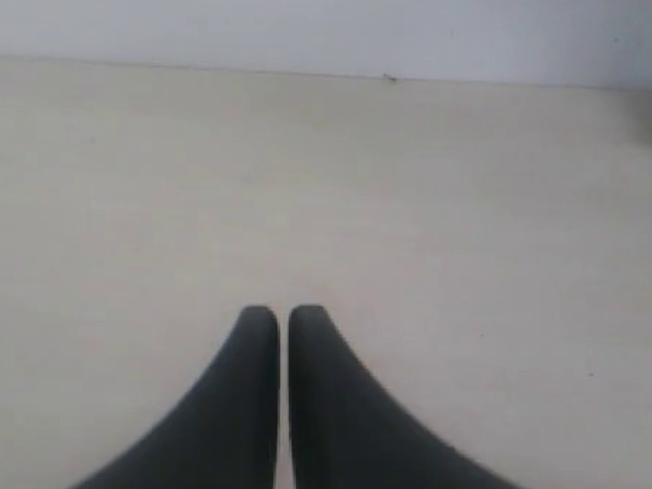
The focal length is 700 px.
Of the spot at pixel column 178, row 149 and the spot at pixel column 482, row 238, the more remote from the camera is the spot at pixel column 178, row 149.
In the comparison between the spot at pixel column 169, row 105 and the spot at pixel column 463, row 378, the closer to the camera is the spot at pixel column 463, row 378.
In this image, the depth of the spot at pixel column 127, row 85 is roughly 65.5 cm.
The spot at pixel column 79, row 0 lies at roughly 66.3 cm from the camera.
